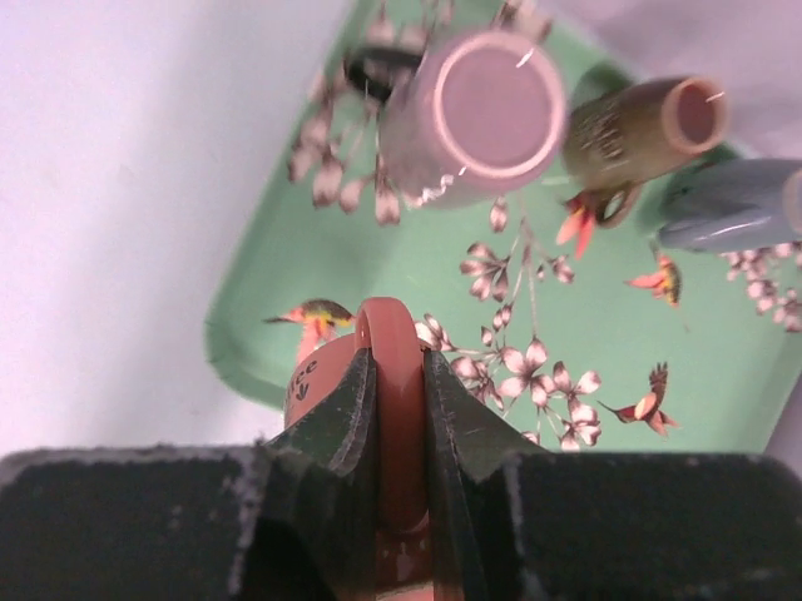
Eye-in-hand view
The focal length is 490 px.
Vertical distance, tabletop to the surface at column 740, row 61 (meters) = 0.044
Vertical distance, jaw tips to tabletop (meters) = 0.182
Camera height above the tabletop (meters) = 0.325
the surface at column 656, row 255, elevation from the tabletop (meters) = 0.000
